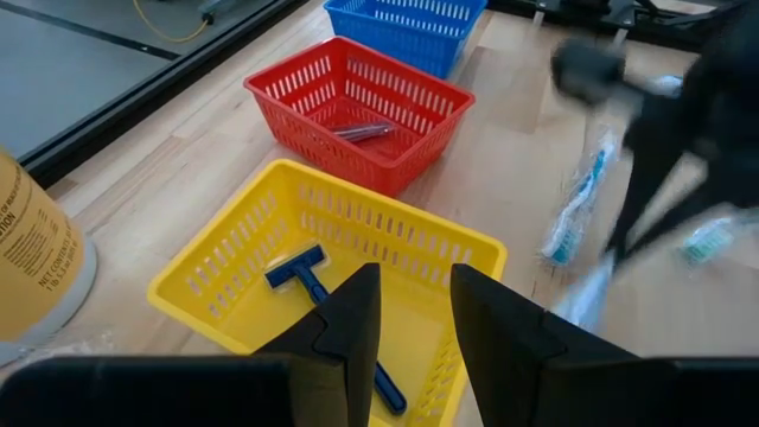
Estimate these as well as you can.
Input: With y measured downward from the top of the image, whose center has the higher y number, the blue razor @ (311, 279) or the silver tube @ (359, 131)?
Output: the blue razor
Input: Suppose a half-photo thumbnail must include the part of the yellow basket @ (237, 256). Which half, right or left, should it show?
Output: left
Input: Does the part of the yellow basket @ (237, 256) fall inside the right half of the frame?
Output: no
